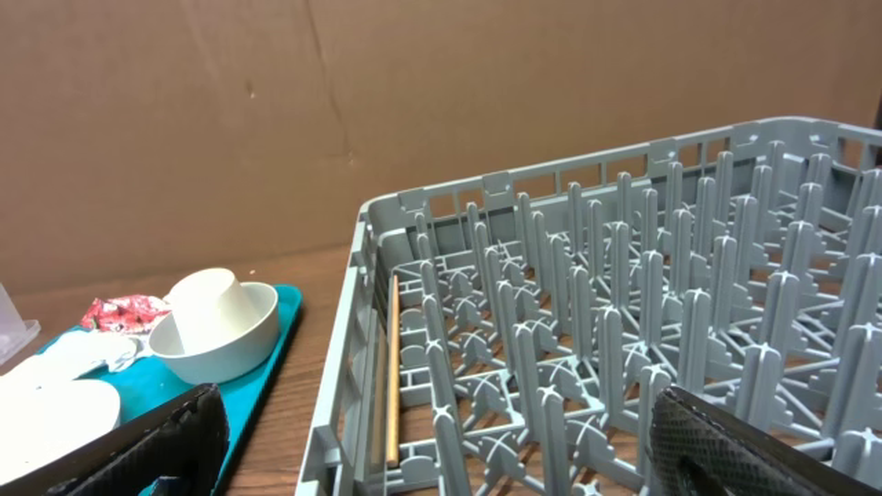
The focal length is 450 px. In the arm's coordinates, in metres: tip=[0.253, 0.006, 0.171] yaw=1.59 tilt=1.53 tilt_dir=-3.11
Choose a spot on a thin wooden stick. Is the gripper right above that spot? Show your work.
Thin wooden stick: pixel (393, 365)
Spot straight below the gripper: below the picture
Gap right in the picture ≈ -0.067 m
Gap up in the picture ≈ 0.207 m
Picture right, in the arm's axes = (cos(yaw), sin(yaw)) = (cos(1.59), sin(1.59)) = (-0.019, 1.000)
Picture up, in the arm's axes = (-sin(yaw), cos(yaw)) = (-1.000, -0.019)
Move = gap right * picture right + gap up * picture up = -0.067 * (-0.019, 1.000) + 0.207 * (-1.000, -0.019) = (-0.206, -0.071) m
Target = tip + move = (0.253, 0.006) + (-0.206, -0.071) = (0.047, -0.065) m
Length of the move = sqrt((-0.206)^2 + (-0.071)^2) = 0.218 m
Lined up (within 0.02 m)? 0.218 >= 0.02, so no
